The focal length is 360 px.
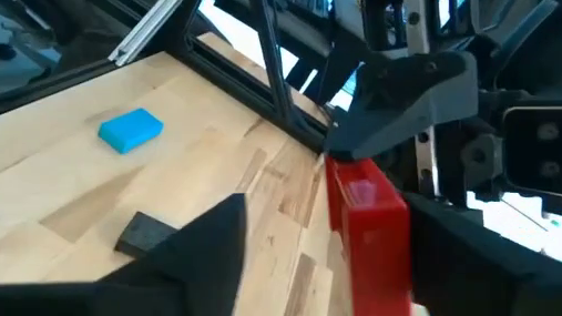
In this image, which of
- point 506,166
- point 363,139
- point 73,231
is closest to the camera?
point 363,139

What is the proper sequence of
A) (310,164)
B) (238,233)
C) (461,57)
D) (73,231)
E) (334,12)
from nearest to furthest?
1. (238,233)
2. (461,57)
3. (73,231)
4. (310,164)
5. (334,12)

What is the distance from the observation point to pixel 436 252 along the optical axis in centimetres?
8.3

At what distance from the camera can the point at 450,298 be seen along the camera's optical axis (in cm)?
7.8

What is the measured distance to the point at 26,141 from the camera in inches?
12.88

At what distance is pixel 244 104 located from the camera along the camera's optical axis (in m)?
0.59

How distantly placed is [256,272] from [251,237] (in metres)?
0.04

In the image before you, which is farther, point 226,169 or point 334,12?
point 334,12

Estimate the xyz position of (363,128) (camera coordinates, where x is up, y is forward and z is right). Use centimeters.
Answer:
(1.2, 14.1, 3.3)

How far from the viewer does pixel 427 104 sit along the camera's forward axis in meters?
0.15

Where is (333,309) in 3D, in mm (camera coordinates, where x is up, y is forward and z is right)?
(-156, 372, 54)

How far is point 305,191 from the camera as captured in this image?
0.50 meters

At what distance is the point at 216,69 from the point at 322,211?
0.945ft

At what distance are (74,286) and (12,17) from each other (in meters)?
1.40

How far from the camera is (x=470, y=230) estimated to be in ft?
0.26

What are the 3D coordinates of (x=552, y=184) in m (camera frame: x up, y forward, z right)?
(-0.013, 0.166, 0.130)

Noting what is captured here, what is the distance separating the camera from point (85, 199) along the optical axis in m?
0.32

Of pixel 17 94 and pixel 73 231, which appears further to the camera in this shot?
pixel 17 94

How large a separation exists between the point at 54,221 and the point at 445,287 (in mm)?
300

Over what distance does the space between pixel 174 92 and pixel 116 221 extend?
0.788ft

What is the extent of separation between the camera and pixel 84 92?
0.41 metres

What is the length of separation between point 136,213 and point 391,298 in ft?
0.89

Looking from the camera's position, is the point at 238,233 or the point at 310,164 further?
the point at 310,164
